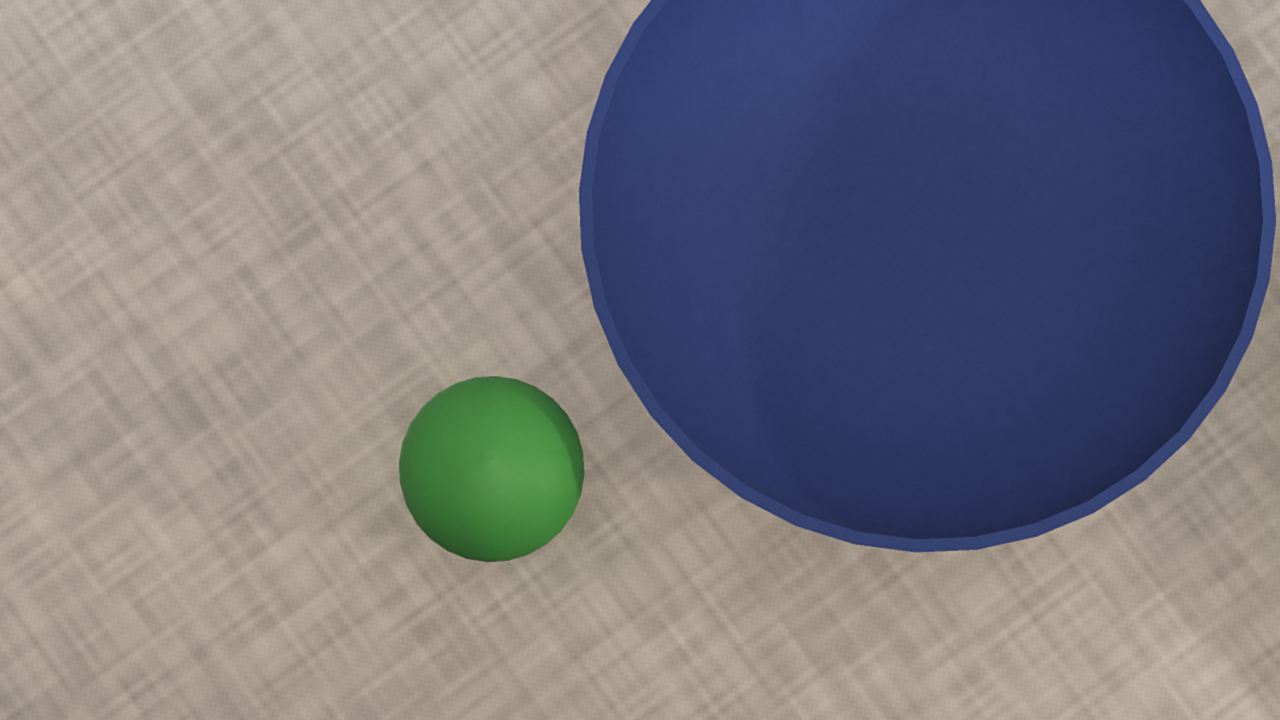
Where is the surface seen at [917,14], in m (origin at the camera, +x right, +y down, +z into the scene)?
(0.066, -0.082, 1.098)

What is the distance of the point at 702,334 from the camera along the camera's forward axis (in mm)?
1083

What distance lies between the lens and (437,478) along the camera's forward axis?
1051mm

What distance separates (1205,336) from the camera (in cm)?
106.8

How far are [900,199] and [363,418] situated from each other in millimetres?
137

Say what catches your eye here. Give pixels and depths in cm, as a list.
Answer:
- bowl [927, 251]: 109.6 cm

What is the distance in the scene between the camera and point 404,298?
1.097m

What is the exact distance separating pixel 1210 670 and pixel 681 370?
5.61 inches

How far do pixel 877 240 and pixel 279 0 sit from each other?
154 millimetres

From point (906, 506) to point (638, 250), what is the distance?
0.086 meters

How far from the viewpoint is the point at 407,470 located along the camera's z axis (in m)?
1.059

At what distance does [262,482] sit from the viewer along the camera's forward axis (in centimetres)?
109.0

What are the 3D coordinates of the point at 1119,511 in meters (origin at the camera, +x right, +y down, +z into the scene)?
(0.113, 0.036, 1.090)

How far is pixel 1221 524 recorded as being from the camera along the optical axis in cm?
109.0

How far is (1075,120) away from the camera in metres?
1.098
